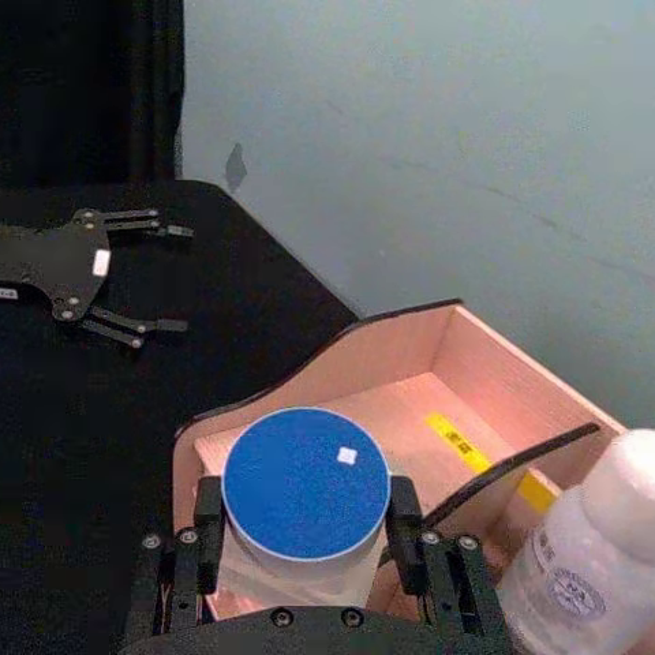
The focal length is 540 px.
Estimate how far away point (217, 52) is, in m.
0.757
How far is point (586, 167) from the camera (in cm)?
33.6
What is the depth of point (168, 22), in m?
0.818
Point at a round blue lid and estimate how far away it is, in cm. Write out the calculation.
Pixel: (306, 476)
Endpoints: (223, 484), (389, 484)
Size in the image = 389 - 223 = 166 px
Actual size ≈ 4.6 cm
Distance = focal length · actual size / size in the image = 540 · 4.6 / 166 = 15.0 cm
